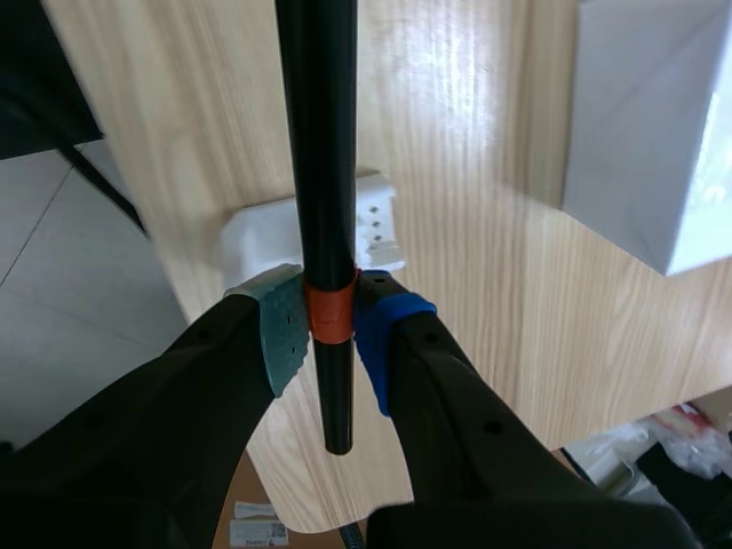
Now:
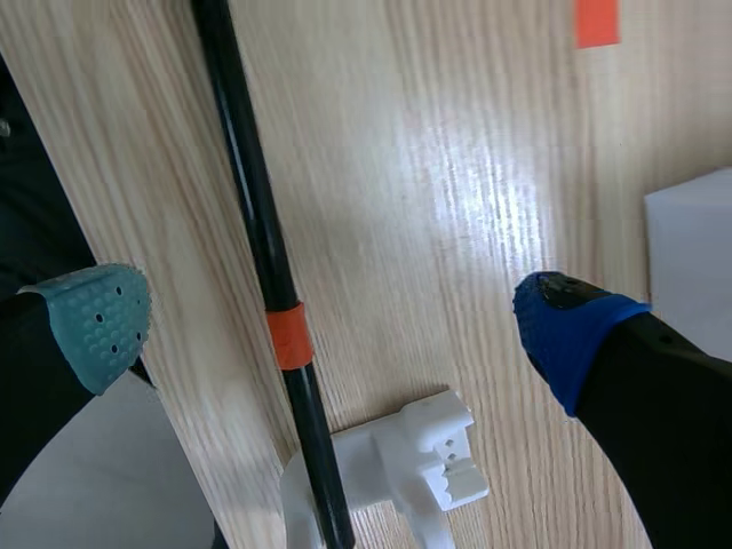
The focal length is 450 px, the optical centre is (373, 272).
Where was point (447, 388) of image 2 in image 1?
[377, 172]
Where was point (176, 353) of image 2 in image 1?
[122, 103]
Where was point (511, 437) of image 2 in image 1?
[433, 231]
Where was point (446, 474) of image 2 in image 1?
[369, 251]
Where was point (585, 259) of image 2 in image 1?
[515, 62]
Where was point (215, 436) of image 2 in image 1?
[162, 192]
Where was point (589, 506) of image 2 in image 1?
[496, 304]
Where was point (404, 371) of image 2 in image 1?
hidden
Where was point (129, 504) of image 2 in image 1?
[95, 349]
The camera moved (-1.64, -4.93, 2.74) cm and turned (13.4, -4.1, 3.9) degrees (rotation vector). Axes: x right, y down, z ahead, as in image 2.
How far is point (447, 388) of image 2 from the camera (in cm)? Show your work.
In image 1: (377, 172)
Lens distortion: small
Without the rotation = (377, 172) rotated by (-13.4, 4.1, -3.9) degrees = (406, 278)
Shift in y = 278 - 388 = -110 px
Pixels from centre = 278 - 272 = 6 px
Depth = (focal length × move down - pixels from centre × move ahead) / shift = (450 × (-4.93) - 6 × 2.74) / (-110) = (-2218.5 - 16.44) / (-110) = -2234.94 / (-110) = 20.3 cm
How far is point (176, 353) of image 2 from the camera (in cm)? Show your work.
In image 1: (122, 103)
Lens distortion: small
Without the rotation = (122, 103) rotated by (-13.4, 4.1, -3.9) degrees = (168, 234)
Shift in y = 234 - 353 = -119 px
Pixels from centre = 234 - 272 = -38 px
Depth = (focal length × move down - pixels from centre × move ahead) / shift = (450 × (-4.93) - (-38) × 2.74) / (-119) = (-2218.5 - (-104.12)) / (-119) = -2114.38 / (-119) = 17.8 cm
